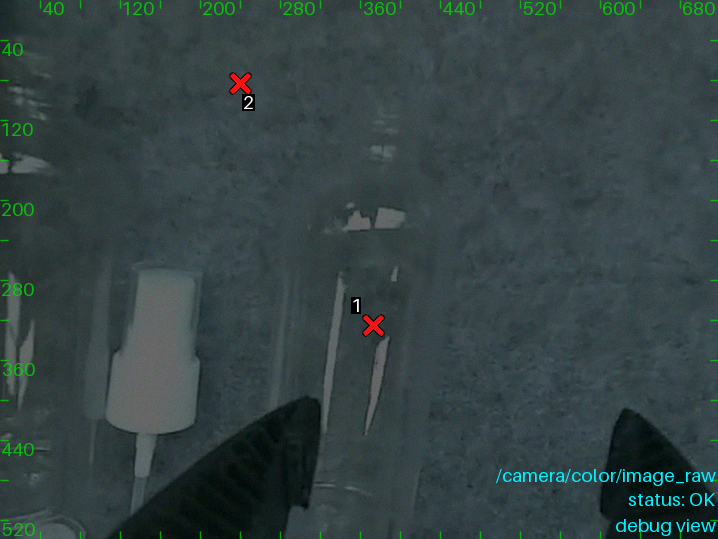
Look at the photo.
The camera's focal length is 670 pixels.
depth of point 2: 7 in
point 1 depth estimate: 7 in
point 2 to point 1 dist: 3 in
